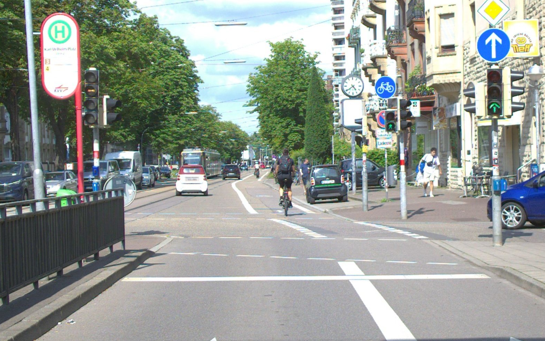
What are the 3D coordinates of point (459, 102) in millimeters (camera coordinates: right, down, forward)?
(7996, -2881, 50647)

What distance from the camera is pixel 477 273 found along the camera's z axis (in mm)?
16074

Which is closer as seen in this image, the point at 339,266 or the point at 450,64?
the point at 339,266

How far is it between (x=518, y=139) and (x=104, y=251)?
24287mm

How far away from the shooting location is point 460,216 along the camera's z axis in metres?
30.7

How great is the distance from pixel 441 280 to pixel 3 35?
42.2 meters

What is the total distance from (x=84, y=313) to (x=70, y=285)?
1371 millimetres

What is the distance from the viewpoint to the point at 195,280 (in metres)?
15.2

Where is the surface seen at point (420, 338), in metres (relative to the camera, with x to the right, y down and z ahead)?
(1.27, 1.43, 10.17)

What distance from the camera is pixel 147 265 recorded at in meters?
17.5

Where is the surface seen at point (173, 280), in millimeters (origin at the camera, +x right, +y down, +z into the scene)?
(-1261, 1400, 15196)

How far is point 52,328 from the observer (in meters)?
10.5

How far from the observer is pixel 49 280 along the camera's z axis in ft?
43.2

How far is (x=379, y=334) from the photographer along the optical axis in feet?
33.8

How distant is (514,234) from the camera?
2344cm

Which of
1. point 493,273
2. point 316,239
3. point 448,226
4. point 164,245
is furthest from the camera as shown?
point 448,226

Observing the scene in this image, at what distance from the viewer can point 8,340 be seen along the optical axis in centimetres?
921

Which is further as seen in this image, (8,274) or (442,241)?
(442,241)

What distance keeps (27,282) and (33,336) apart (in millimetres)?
2210

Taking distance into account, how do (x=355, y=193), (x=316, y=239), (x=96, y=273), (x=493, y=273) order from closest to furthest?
(x=96, y=273) → (x=493, y=273) → (x=316, y=239) → (x=355, y=193)

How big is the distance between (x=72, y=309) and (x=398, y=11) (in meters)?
64.8

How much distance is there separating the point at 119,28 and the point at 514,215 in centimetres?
5790

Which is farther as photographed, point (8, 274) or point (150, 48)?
point (150, 48)
